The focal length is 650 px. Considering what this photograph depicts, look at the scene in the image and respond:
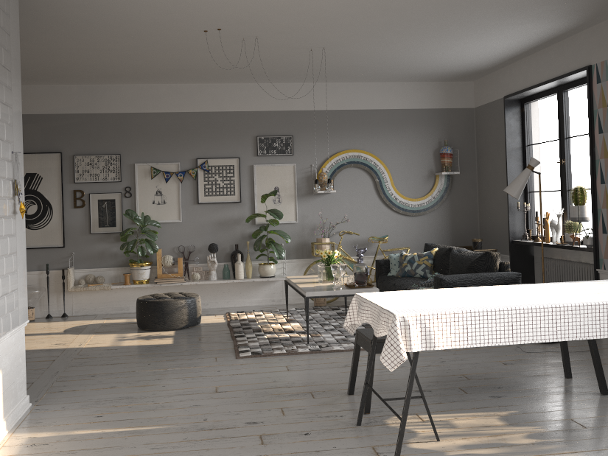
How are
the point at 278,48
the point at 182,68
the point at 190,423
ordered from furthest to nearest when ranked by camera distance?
the point at 182,68
the point at 278,48
the point at 190,423

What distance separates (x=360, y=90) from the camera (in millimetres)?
8963

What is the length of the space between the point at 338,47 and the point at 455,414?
4181 millimetres

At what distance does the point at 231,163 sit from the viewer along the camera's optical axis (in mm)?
8683

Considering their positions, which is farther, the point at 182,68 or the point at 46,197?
the point at 46,197

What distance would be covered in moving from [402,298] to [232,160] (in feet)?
17.6

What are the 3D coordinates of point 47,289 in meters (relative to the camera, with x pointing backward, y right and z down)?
(-8.24, -3.26, 0.79)

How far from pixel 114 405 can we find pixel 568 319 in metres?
2.97

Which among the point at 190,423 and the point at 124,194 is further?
the point at 124,194

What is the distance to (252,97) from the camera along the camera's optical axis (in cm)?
873

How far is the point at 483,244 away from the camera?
9195mm

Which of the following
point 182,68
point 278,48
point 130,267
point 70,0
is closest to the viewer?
point 70,0

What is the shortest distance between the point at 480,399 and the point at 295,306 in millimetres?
4457

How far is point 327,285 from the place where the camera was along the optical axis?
6.63 metres

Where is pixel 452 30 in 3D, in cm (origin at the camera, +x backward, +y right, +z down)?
(-638, 146, -195)

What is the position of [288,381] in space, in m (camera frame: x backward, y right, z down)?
(-4.96, -0.12, 1.16)

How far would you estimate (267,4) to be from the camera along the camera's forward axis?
5.30 metres

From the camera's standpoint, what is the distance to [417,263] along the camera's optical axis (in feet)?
25.9

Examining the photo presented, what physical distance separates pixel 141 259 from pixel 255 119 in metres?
2.38

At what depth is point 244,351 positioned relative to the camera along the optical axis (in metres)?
5.95

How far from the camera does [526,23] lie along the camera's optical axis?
623 cm

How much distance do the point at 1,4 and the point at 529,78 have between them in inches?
232

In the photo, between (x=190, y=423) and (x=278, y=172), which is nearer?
(x=190, y=423)
